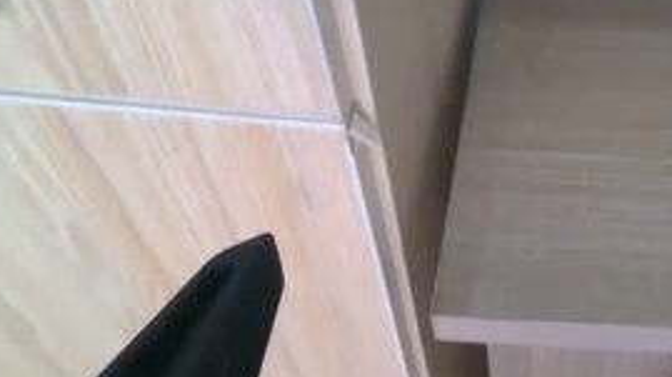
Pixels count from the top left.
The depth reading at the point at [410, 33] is 498 millimetres.
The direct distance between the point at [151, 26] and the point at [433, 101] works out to 207 millimetres.
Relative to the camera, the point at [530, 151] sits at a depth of 546 millimetres.
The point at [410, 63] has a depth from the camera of 503 millimetres.
